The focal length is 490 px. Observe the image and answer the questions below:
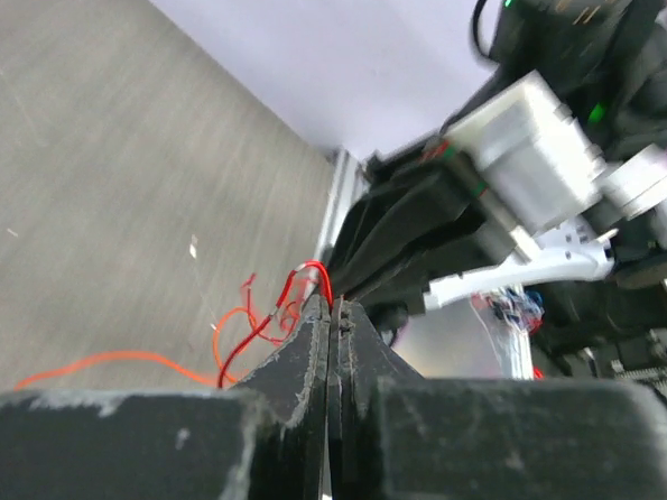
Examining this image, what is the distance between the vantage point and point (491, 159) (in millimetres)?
188

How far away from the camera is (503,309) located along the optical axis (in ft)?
3.131

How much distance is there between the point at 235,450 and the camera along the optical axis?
0.032 meters

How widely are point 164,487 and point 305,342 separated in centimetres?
7.2

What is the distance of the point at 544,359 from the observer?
3.240m

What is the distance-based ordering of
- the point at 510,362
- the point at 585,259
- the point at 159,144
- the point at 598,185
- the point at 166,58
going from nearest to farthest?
the point at 598,185
the point at 585,259
the point at 159,144
the point at 166,58
the point at 510,362

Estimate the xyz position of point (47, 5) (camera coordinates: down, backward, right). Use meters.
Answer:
(-0.255, -0.504, -0.297)

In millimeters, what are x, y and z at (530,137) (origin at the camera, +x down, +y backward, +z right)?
(-40, -171, 71)

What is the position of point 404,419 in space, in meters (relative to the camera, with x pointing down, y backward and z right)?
(0.012, -0.033, 0.005)

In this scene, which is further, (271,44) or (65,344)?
(271,44)

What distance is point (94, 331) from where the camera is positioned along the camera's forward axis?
41.0cm

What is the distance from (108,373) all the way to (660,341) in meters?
3.446

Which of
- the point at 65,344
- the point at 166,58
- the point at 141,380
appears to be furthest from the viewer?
the point at 166,58

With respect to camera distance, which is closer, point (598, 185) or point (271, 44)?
point (598, 185)

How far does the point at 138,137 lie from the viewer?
0.520 meters

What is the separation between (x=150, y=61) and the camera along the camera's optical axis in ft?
1.889

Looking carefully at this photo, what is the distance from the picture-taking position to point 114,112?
20.10 inches

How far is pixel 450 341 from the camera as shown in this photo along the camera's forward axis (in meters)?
0.808

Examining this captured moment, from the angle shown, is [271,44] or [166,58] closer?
[166,58]

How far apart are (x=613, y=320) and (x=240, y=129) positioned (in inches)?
96.90

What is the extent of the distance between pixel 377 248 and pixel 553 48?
0.129 m

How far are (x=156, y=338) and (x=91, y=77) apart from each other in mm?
282

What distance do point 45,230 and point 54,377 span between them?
0.124 meters
